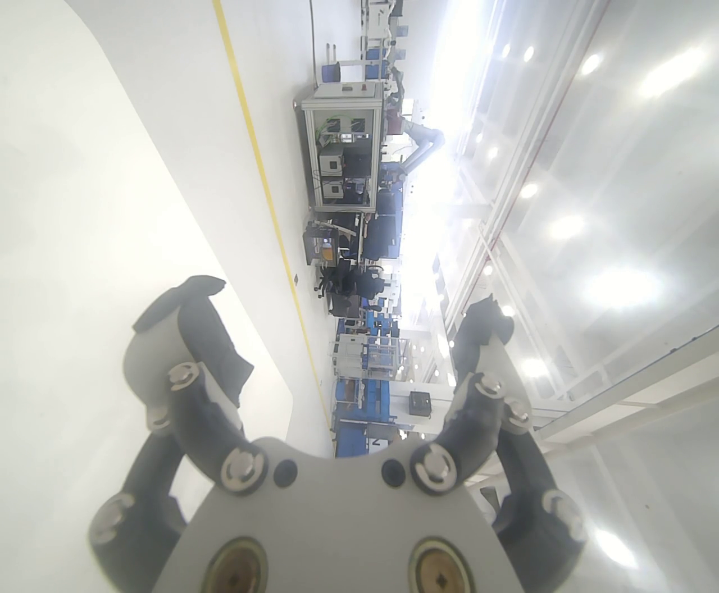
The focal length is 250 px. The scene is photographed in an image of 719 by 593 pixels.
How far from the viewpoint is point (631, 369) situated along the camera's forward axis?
4.315 m

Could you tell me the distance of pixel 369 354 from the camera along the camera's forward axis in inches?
265.72

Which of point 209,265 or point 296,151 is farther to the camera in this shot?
point 296,151

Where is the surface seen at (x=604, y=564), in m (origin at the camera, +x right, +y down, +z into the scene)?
(4.696, 4.895, 4.543)

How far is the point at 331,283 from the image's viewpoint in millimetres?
4495

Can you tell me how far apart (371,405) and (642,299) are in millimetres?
6124

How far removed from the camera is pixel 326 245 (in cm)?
336.9

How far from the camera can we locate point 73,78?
0.221m

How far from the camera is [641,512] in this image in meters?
4.077

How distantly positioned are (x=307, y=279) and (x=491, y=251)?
7.225m

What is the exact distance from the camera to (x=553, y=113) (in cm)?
603.9

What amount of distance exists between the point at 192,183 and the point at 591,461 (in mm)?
7882

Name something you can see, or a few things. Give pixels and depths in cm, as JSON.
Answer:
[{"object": "table", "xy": [57, 226], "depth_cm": 21.4}]

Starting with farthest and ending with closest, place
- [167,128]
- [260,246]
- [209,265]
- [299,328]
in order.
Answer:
[299,328] > [260,246] > [167,128] > [209,265]

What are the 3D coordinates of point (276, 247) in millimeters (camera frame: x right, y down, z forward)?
(-671, -455, 2407)

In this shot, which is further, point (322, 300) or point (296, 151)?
point (322, 300)

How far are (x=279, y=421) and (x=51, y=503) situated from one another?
622 mm

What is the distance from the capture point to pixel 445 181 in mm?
9308
